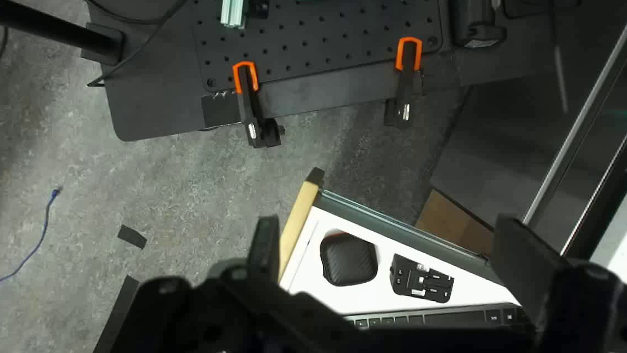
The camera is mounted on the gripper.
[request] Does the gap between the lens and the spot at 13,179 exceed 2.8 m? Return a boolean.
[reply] false
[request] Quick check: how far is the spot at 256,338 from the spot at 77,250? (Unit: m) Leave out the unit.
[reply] 1.54
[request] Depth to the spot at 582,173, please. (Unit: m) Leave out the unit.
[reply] 0.55
